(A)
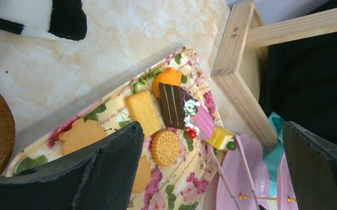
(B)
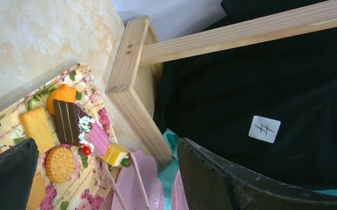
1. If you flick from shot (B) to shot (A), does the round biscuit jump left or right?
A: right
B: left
A
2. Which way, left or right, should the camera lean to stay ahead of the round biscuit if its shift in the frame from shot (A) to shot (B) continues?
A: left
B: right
A
